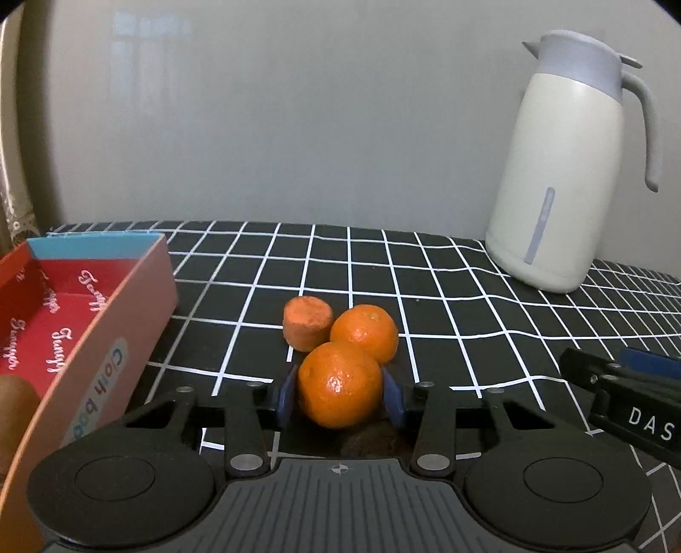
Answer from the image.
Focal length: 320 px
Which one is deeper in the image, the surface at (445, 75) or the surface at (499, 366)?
the surface at (445, 75)
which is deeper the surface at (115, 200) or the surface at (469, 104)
the surface at (115, 200)
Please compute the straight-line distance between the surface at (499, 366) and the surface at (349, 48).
34.0cm
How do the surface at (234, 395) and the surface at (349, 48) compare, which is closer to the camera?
the surface at (234, 395)
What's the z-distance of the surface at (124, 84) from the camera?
28.0cm
